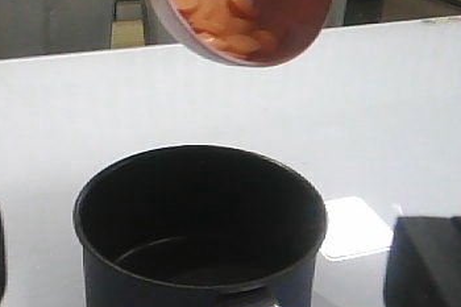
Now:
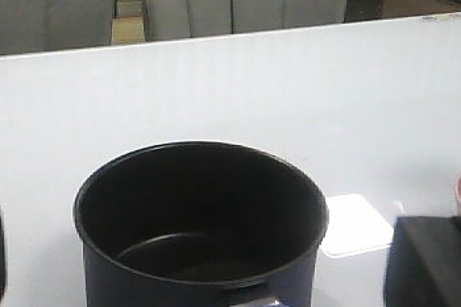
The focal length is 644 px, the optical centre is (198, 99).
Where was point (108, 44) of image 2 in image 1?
[108, 47]
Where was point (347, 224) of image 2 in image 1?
[347, 226]
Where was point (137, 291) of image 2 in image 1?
[137, 295]
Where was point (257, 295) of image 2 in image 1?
[257, 299]
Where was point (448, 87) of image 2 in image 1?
[447, 90]
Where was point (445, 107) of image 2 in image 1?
[445, 110]
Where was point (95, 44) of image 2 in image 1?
[95, 47]
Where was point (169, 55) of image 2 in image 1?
[168, 59]
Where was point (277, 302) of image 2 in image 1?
[276, 306]
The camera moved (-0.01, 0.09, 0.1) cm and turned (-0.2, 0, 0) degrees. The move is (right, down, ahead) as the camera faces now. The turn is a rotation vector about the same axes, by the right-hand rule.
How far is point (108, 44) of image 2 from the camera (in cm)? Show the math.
Same point in image 1: (108, 47)
Lens distortion: small
Without the rotation = (108, 47) rotated by (0.2, 0, 0) degrees = (108, 45)
Shift in y = 45 − 44 = 1 px, too small to triangulate
Estimated depth ≈ 133.1 cm
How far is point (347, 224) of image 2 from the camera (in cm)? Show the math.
Same point in image 1: (347, 226)
Lens distortion: small
Without the rotation = (347, 226) rotated by (0.2, 0, 0) degrees = (347, 224)
Shift in x = 347 − 347 = 0 px, too small to triangulate
Estimated depth ≈ 56.5 cm
